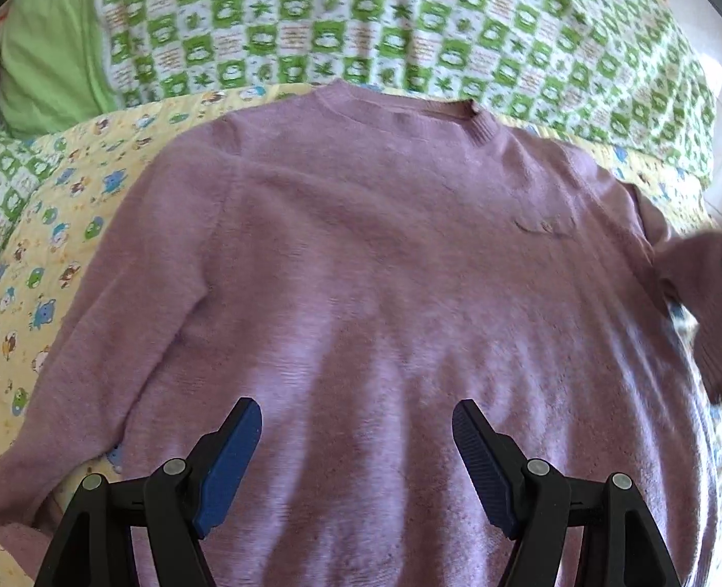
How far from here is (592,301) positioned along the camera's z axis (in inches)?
9.09

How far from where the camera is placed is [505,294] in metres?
0.217

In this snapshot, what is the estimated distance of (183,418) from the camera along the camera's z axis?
145 millimetres

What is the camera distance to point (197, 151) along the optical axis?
0.243 metres

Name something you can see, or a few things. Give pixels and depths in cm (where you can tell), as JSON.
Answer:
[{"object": "green-and-white checked blanket", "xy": [363, 31]}, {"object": "yellow cartoon-print quilt", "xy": [35, 293]}, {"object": "plain green pillow", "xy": [50, 61]}, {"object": "mauve knitted sweater", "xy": [374, 262], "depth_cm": 20.5}]

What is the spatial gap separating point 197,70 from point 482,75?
38.0cm

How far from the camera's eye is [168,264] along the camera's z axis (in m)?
0.172

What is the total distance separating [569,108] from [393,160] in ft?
1.207

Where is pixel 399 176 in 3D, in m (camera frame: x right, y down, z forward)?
(0.033, -0.101, 0.257)

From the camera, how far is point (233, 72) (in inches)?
12.33

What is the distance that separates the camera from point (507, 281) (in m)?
0.222

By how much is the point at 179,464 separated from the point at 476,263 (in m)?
0.220

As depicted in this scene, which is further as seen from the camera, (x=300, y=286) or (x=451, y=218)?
(x=451, y=218)

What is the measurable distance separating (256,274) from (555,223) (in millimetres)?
264

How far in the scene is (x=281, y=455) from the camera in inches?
5.54

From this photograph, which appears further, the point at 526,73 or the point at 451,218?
the point at 526,73

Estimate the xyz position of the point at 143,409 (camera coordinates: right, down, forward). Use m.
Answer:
(-0.131, 0.067, 0.147)

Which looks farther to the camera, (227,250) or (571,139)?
(571,139)
